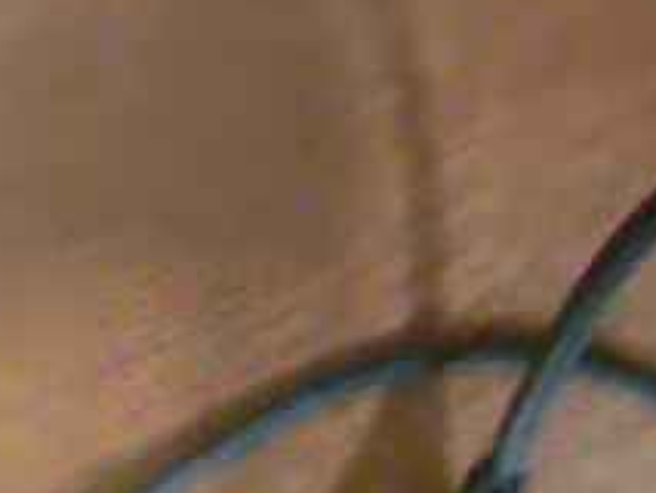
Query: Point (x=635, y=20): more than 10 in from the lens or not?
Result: Nope
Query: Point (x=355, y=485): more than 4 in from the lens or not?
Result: Yep
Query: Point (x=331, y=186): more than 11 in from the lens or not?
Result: Nope
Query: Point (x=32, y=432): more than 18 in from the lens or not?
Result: Nope
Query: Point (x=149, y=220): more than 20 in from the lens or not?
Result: Nope
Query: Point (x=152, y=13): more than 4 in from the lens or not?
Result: Yep
